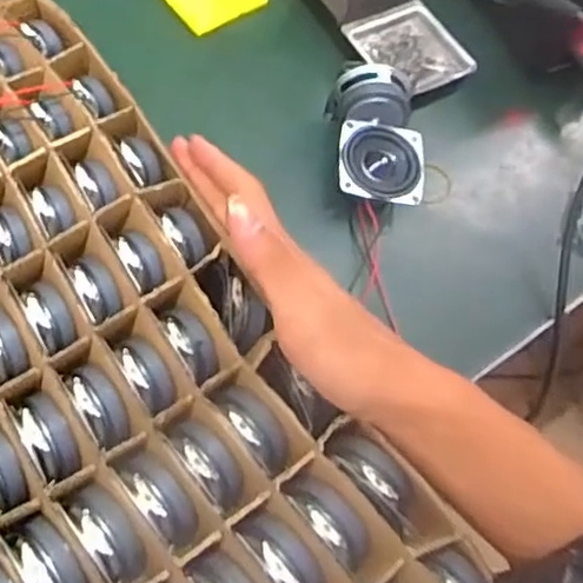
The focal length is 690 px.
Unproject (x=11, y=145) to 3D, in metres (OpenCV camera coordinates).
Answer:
(-0.166, -0.086, 0.385)

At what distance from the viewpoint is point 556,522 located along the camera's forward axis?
1.170 ft

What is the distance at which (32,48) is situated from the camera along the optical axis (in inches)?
15.90

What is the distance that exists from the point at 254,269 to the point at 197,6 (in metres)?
0.274

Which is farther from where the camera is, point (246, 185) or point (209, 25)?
point (209, 25)

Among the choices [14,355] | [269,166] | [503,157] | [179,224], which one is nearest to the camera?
[14,355]

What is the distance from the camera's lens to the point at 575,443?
1.253 meters

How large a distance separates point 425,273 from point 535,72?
171 mm

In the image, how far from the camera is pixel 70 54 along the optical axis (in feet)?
1.312

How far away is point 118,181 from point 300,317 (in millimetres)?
141

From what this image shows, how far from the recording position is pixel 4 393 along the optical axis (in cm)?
33.0

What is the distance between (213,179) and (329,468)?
153 millimetres

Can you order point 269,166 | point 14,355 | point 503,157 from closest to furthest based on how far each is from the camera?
1. point 14,355
2. point 269,166
3. point 503,157

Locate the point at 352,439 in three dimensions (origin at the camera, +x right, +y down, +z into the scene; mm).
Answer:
(26, 69, 374)

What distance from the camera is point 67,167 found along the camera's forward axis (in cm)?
37.7

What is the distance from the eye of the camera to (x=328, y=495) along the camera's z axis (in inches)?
14.26

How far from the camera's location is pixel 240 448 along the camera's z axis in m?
0.352

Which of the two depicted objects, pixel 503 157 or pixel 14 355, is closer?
pixel 14 355

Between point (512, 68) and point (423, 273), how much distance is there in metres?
0.170

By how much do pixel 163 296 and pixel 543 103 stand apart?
0.336 m

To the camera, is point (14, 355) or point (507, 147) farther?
point (507, 147)

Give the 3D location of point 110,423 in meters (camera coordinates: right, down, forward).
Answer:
(-0.091, 0.065, 0.352)

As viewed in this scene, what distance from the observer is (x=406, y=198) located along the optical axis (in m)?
0.458
